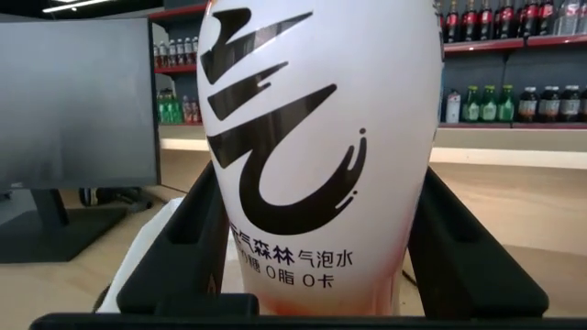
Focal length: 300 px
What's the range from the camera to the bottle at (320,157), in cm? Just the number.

6.8

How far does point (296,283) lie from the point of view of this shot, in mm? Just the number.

86

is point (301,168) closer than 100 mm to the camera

yes

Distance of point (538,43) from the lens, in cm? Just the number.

125.7

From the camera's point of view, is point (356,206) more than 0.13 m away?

no

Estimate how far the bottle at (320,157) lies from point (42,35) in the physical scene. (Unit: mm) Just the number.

614

